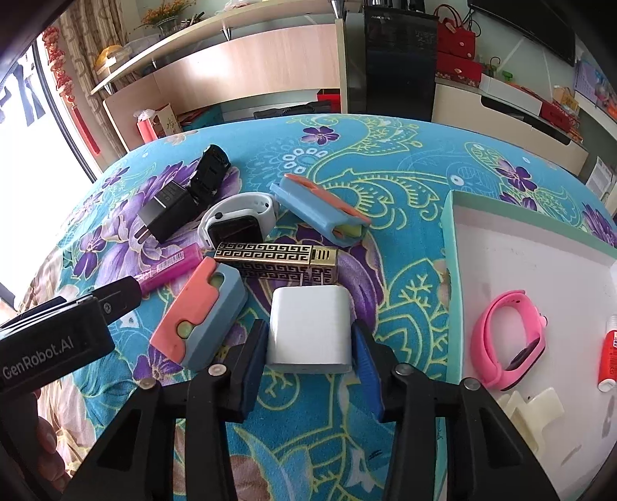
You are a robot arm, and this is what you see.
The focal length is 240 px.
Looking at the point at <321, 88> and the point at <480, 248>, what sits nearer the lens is the point at <480, 248>.
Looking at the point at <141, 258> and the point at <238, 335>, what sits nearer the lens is the point at <238, 335>.
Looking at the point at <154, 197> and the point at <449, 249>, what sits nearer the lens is the point at <449, 249>.
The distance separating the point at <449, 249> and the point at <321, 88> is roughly 1.320 metres.
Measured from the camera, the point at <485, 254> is 0.140 metres away.
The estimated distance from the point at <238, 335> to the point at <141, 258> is 0.131 metres.
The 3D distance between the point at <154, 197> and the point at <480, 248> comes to 0.290 metres.
